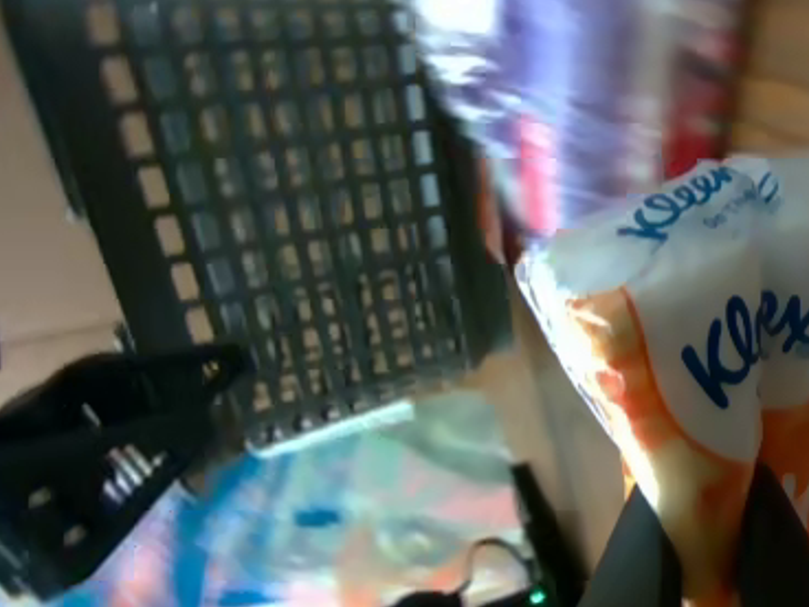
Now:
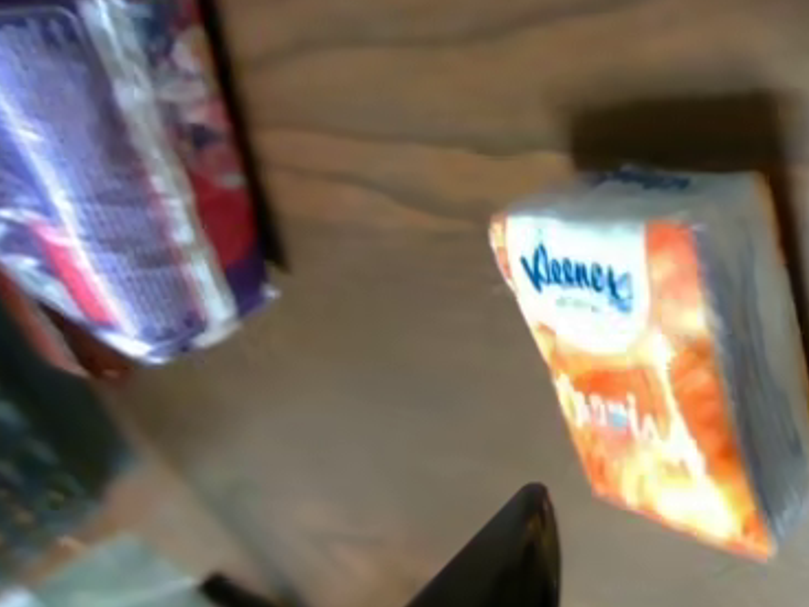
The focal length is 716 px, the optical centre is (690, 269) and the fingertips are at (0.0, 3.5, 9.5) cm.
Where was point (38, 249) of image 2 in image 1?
[518, 143]
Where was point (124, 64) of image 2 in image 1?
out of view
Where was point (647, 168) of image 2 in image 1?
out of view
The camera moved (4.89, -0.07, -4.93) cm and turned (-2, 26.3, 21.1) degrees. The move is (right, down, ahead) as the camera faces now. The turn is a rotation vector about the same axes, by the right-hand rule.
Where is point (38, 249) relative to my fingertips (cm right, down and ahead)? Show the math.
Match in image 1: (518, 143)
Lens distortion: small, but there's too little parallax to triangulate reliably
Depth by eye ~ 19.7 cm
Right of the camera ~ -18.2 cm
Down from the camera ~ -0.6 cm
From the fingertips = (right, down, depth) - fingertips = (-18.2, -0.6, 19.7) - (0.0, 3.5, 9.5) = (-18.2, -4.1, 10.2) cm
Between the fingers? no
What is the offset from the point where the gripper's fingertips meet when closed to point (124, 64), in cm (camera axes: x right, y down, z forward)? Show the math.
Match in image 1: out of view, so can't triangulate
Depth by eye ~ 18.4 cm
Right of the camera ~ -14.8 cm
Down from the camera ~ -5.3 cm
From the fingertips = (right, down, depth) - fingertips = (-14.8, -5.3, 18.4) - (0.0, 3.5, 9.5) = (-14.8, -8.8, 8.9) cm
Between the fingers? no
